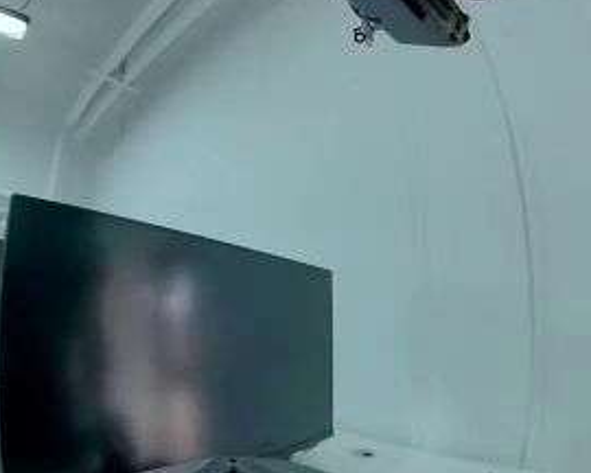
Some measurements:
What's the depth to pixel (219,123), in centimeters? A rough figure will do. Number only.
179
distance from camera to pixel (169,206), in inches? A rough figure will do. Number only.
75
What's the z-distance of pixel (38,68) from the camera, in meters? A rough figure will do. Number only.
2.19
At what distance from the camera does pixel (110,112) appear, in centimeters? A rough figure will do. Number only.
277
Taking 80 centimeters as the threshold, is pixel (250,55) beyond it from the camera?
Yes.
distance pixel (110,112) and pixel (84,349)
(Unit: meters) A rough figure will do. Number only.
3.18
